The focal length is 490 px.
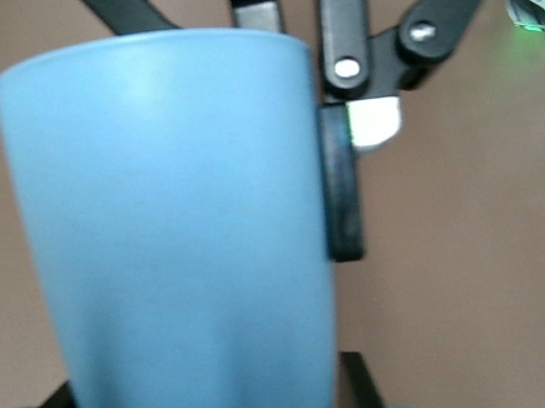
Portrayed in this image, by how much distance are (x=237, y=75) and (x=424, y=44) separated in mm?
63

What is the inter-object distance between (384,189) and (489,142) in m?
0.179

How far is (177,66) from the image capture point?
0.265 ft

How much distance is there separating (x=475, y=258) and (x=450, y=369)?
133 mm

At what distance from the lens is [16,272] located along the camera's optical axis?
1.515ft

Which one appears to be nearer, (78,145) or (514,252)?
(78,145)

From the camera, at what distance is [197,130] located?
0.276 feet

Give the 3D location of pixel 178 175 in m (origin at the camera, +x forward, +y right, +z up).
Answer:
(0.085, -0.017, 0.005)

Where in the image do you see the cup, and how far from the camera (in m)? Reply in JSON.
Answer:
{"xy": [179, 257], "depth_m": 0.088}

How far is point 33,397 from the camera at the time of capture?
0.417m

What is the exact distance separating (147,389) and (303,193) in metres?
0.050

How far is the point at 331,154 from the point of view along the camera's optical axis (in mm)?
115

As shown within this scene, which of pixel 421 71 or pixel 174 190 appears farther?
pixel 421 71

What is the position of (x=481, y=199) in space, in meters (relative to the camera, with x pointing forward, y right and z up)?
(0.598, 0.255, 0.006)

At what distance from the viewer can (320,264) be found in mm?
110

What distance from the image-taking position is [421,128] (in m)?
0.634

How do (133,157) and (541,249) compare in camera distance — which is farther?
(541,249)

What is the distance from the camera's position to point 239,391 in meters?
0.099
